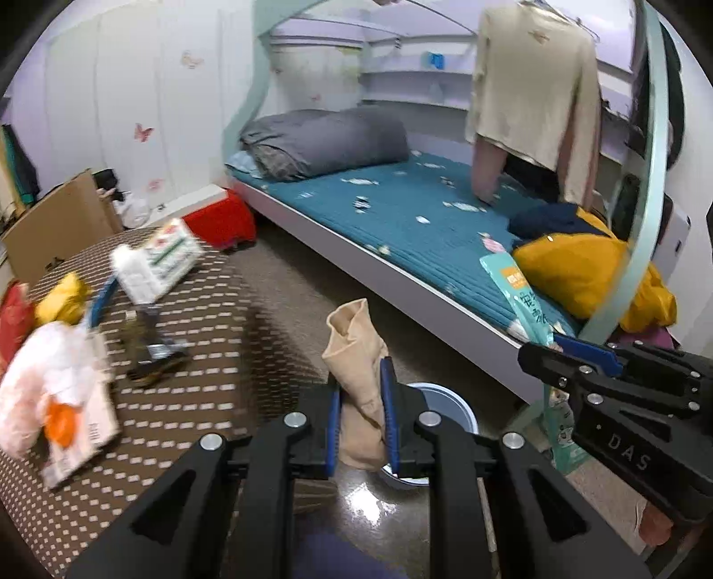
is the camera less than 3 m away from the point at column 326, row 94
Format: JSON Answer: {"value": true}
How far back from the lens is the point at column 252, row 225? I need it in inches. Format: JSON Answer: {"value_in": 58.4}
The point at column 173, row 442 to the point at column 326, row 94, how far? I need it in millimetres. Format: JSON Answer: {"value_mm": 2178}
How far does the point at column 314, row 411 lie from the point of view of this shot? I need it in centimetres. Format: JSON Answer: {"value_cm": 8.2}
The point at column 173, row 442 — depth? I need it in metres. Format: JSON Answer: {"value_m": 0.105}
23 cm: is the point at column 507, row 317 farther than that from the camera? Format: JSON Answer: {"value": true}
